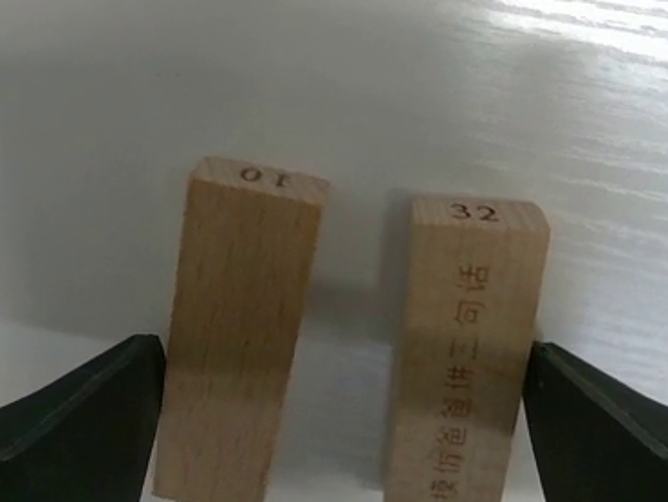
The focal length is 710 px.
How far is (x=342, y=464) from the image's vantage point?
161 millimetres

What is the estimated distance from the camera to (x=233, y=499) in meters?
0.149

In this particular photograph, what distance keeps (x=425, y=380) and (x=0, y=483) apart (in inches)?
3.06

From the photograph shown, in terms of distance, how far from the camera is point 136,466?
129mm

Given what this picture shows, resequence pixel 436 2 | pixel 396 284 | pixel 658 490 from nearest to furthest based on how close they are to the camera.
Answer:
pixel 658 490, pixel 436 2, pixel 396 284

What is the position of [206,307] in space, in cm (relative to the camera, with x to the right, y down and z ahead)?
(-2.3, 1.1, 13.2)

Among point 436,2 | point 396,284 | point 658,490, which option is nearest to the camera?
point 658,490

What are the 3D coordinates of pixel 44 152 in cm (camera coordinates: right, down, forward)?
(-5.5, -1.9, 13.7)

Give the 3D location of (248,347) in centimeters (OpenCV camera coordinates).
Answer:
(-1.6, 1.8, 13.5)

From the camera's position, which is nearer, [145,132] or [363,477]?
[145,132]

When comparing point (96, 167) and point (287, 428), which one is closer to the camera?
point (96, 167)

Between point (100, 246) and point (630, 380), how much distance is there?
11.3cm

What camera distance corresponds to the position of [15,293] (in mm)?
150

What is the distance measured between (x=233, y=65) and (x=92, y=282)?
0.178ft

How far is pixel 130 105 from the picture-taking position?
132 millimetres

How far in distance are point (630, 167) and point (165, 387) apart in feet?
0.321

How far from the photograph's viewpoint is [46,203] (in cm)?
14.1

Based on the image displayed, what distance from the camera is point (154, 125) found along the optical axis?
0.133 m

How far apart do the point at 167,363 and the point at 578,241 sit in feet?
0.271

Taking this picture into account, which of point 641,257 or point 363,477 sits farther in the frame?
point 363,477

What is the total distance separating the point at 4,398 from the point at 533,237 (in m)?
0.120

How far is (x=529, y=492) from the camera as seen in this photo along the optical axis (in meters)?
0.160

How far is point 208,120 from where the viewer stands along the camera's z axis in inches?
5.20
